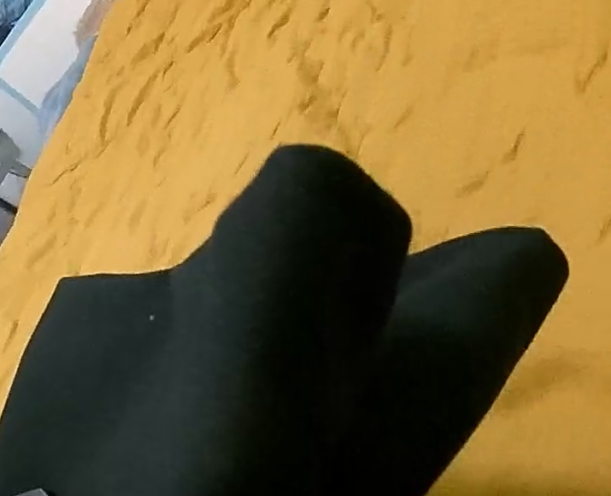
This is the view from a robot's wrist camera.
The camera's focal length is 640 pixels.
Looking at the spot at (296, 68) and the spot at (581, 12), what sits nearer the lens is the spot at (581, 12).
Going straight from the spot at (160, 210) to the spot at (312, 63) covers 30.7 cm.
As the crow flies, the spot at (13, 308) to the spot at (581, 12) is 113.5 cm.
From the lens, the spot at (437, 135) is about 49.8 cm away.
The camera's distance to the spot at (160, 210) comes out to 90.9 cm.
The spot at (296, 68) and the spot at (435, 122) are 34.6 cm apart.
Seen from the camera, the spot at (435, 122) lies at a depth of 51.1 cm.
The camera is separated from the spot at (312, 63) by 78.6 cm.
